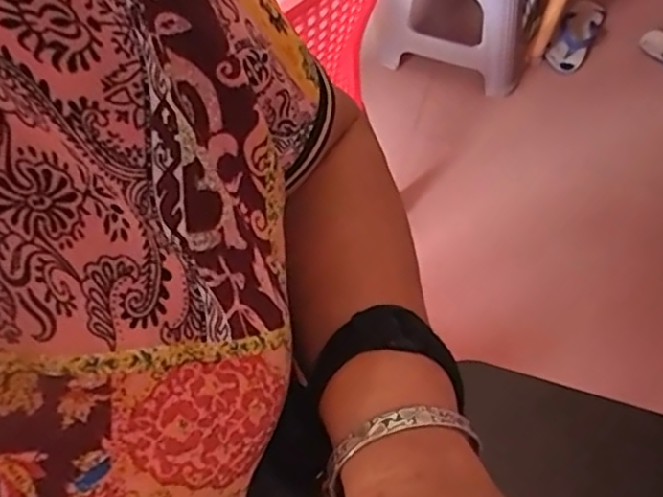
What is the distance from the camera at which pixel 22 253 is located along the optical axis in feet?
0.563

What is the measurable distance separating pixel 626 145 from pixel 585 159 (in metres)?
0.109

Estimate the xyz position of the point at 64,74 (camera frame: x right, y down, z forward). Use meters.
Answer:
(-0.071, -0.047, 0.187)

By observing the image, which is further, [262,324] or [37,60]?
[262,324]

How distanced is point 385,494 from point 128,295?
0.318 feet

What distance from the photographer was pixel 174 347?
20.4cm

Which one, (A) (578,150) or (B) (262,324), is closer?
(B) (262,324)

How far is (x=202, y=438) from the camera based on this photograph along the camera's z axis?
208mm

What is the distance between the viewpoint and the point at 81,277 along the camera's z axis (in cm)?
18.5

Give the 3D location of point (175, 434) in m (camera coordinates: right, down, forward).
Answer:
(-0.047, 0.057, 0.202)

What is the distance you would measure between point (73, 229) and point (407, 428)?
0.119 meters

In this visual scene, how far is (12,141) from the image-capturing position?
0.167 metres

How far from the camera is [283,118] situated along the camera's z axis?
0.883 feet

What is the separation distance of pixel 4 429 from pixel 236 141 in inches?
4.66

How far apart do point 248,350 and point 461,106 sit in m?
1.203

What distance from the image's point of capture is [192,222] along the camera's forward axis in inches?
8.55

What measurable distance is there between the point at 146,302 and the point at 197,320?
0.018 m

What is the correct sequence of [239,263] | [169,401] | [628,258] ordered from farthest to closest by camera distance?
[628,258], [239,263], [169,401]

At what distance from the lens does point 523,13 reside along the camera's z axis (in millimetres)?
1228

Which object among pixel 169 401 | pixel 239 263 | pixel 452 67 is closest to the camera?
pixel 169 401

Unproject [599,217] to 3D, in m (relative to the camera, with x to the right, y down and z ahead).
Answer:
(0.698, -0.081, 1.573)

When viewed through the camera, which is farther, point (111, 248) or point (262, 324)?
point (262, 324)

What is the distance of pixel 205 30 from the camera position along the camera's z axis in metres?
0.219
